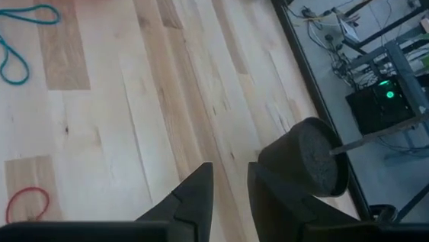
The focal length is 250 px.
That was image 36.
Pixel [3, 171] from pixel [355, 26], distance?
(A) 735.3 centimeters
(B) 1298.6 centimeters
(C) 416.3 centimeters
(C)
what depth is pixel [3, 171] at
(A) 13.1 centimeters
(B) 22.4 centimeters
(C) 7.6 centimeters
(B)
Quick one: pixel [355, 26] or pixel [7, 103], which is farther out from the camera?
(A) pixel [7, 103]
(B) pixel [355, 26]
(B)
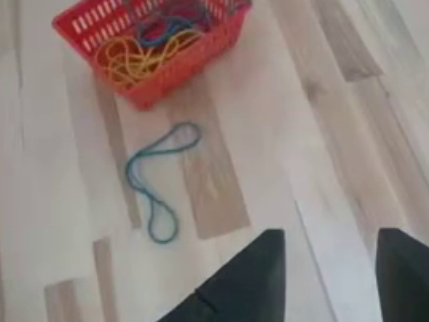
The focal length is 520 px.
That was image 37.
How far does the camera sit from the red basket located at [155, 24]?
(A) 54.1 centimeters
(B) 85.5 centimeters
(A)
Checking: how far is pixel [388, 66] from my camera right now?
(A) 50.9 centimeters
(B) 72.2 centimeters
(A)
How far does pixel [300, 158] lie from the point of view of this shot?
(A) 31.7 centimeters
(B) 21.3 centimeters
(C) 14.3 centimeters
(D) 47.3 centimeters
(D)
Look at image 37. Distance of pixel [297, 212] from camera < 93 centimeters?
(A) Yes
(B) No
(A)
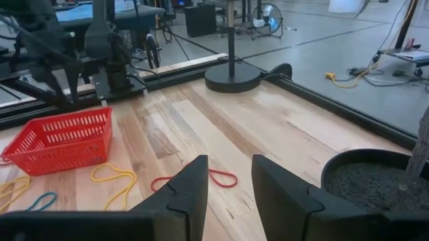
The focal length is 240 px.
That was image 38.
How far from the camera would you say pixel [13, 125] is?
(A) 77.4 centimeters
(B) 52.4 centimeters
(B)
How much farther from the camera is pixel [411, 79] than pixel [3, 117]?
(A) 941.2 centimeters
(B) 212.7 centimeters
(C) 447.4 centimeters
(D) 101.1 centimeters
(B)
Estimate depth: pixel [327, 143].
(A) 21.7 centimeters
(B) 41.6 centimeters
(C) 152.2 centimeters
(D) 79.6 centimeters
(B)
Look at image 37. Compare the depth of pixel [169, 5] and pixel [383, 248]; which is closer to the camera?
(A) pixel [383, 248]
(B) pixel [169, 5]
(A)
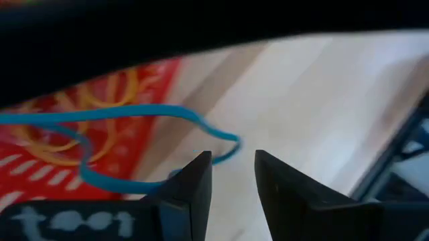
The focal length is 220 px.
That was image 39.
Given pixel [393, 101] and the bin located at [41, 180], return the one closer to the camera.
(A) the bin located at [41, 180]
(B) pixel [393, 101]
(A)
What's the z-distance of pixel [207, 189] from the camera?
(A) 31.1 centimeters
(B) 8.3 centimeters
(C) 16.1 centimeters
(B)
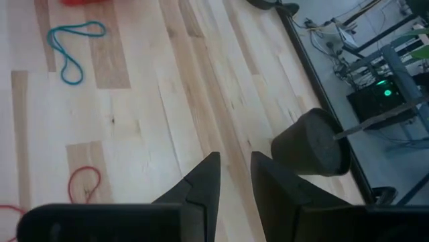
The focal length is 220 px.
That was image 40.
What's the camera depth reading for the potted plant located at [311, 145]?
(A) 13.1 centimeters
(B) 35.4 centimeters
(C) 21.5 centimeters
(B)
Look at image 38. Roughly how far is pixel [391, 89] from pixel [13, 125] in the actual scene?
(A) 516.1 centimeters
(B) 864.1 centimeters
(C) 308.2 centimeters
(C)
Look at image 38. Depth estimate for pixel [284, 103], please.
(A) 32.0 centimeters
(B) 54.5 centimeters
(B)
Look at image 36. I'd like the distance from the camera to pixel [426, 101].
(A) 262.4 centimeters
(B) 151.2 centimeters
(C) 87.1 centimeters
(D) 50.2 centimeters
(A)
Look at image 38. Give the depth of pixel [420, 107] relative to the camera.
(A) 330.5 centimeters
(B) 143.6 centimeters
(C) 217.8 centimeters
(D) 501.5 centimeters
(C)
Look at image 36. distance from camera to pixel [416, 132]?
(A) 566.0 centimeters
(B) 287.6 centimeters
(B)
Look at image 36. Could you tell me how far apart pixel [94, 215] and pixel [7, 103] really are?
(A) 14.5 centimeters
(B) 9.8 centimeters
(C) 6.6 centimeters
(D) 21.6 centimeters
(A)
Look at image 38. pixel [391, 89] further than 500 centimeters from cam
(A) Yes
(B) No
(B)
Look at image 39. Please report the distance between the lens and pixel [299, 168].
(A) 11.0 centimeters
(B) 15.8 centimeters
(B)
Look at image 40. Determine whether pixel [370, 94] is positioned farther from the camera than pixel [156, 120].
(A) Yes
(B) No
(A)
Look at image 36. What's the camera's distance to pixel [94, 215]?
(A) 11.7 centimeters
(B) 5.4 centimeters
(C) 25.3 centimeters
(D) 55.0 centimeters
(C)
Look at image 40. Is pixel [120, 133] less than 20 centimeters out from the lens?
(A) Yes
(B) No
(B)
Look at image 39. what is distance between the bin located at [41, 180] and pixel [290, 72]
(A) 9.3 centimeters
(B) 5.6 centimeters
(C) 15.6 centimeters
(C)
